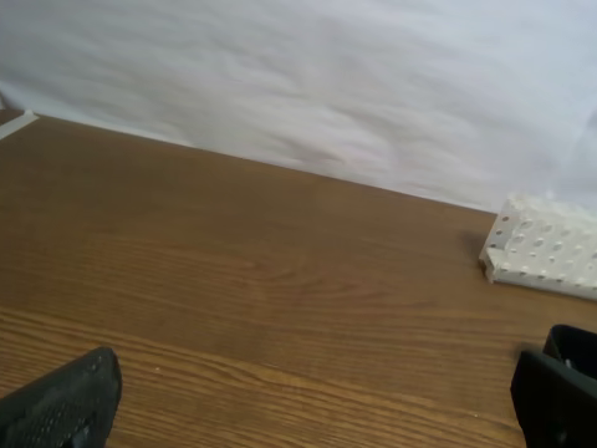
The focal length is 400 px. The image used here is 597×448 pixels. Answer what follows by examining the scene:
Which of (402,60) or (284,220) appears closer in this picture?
(284,220)

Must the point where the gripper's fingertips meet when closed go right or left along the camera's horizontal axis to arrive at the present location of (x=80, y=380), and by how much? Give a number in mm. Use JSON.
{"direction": "left", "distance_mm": 50}

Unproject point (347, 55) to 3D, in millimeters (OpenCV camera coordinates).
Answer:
(68, -231, 549)

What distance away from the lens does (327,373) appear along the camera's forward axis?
1.022 ft

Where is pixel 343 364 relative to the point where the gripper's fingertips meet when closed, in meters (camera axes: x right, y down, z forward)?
(0.033, 0.076, 0.225)

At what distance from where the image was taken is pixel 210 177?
573 mm

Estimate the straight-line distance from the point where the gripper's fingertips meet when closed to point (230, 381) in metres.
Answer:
0.22

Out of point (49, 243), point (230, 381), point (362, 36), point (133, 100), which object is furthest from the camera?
point (133, 100)

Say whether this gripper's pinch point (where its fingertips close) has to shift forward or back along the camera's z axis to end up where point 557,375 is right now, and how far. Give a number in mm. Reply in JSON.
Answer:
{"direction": "back", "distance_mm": 18}

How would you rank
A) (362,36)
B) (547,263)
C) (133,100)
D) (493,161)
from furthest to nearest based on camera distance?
1. (133,100)
2. (493,161)
3. (362,36)
4. (547,263)

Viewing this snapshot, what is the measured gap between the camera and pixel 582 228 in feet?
1.37

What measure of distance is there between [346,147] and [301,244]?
218 mm

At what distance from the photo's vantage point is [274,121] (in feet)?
2.01

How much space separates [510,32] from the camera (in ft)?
1.66

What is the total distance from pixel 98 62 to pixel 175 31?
0.461 ft

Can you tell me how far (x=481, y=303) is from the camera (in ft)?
1.37

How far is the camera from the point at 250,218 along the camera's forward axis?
495 mm

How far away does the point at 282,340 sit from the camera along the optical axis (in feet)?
1.10

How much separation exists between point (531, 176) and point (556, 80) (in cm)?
13.6

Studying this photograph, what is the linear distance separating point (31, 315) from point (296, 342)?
0.685 feet

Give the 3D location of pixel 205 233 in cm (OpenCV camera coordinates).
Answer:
(-10.3, 1.0, 45.3)

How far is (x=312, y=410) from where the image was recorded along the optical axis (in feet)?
0.93

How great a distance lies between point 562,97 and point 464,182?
0.17 meters

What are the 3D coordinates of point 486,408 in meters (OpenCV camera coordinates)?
(0.145, 0.142, 0.303)

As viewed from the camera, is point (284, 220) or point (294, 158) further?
point (294, 158)

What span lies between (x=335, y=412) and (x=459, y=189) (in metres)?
0.44
